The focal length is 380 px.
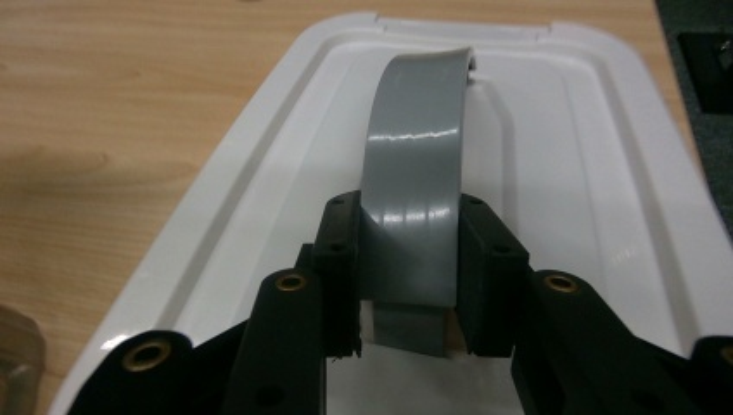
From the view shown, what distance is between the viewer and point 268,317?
0.063 metres

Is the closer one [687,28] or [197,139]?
[197,139]

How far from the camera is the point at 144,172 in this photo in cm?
18.5

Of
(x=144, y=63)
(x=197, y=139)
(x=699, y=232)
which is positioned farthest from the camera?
(x=144, y=63)

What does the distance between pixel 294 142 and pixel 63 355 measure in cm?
12.7

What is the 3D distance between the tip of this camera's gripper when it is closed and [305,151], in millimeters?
87

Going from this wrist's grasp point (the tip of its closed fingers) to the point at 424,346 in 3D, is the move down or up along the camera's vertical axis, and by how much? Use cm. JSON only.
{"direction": "down", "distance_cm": 3.5}

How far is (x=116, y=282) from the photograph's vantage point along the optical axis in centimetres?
15.6

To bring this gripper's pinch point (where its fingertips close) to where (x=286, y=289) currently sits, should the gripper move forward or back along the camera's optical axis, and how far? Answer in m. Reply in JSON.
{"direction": "back", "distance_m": 0.042}

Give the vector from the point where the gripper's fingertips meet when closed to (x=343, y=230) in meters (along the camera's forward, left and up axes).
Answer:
(-0.028, 0.014, 0.003)

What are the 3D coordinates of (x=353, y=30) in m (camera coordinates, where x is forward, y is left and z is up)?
(0.223, 0.007, 0.106)

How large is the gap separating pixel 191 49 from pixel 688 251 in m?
0.263

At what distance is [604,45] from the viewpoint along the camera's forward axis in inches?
7.84

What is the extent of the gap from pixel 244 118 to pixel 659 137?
191 mm

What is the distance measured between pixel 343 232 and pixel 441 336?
1.86 inches

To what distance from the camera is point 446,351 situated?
12.2 centimetres

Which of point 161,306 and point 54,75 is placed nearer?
point 161,306

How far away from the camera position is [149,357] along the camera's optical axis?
6.0 cm

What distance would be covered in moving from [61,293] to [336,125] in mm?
141

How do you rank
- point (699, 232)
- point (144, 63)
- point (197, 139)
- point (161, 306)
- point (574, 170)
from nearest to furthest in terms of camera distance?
point (699, 232) < point (161, 306) < point (574, 170) < point (197, 139) < point (144, 63)

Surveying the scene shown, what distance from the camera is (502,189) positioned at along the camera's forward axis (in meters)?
0.161

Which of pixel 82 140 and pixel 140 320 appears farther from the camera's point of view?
pixel 82 140

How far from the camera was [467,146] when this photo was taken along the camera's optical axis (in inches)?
6.87

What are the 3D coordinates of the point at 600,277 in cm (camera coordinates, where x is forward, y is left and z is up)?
(12.1, -7.6, -2.2)

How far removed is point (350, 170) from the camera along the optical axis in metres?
0.174

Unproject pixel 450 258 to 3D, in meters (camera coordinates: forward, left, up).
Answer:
(0.094, -0.021, -0.013)

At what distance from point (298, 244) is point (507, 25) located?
0.175 m
